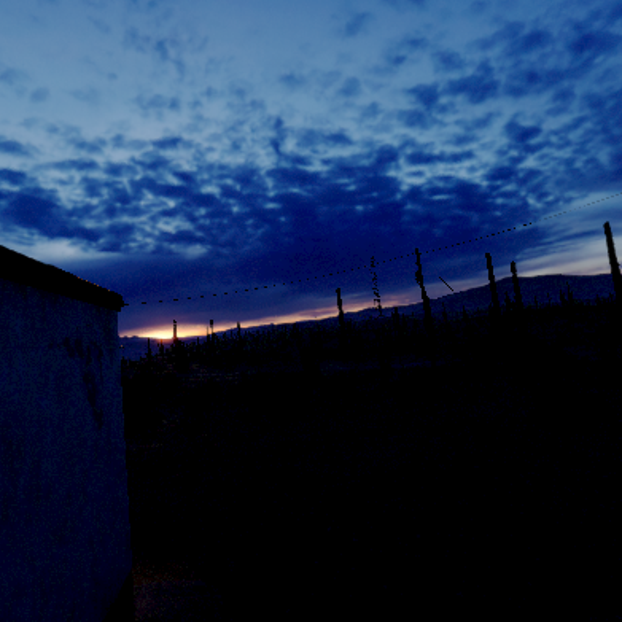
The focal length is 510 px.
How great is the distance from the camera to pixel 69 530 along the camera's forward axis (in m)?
5.84

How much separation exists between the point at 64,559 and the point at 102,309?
3393mm

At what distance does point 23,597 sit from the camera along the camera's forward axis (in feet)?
15.4

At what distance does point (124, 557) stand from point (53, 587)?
2.78 meters

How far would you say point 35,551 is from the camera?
16.4ft

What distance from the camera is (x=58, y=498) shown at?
5589mm

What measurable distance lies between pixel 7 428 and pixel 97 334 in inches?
115

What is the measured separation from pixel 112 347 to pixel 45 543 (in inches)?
133

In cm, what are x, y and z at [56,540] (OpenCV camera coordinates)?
(-267, 231, 548)

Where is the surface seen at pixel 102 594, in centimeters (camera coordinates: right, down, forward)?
(-271, 354, 683)

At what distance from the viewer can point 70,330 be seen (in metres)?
6.30

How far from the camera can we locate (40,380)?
5.32 meters

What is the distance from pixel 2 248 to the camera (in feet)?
14.7

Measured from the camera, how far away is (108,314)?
26.4ft

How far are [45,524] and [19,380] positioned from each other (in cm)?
149

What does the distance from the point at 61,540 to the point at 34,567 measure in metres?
0.67

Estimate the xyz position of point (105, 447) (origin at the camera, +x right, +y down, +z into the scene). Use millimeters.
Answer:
(-2957, 1870, 7386)

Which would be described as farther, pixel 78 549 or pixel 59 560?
pixel 78 549

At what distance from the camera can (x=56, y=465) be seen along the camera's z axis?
560cm
